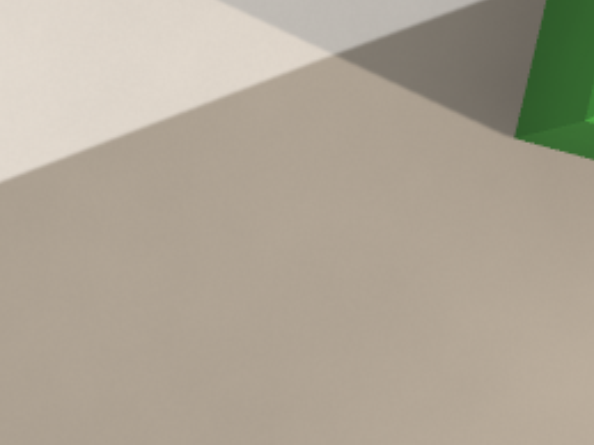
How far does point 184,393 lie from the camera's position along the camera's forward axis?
0.276 metres

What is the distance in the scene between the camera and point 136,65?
0.276 m

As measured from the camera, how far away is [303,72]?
11.02 inches

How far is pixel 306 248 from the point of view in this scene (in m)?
0.280

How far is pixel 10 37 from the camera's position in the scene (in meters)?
0.273
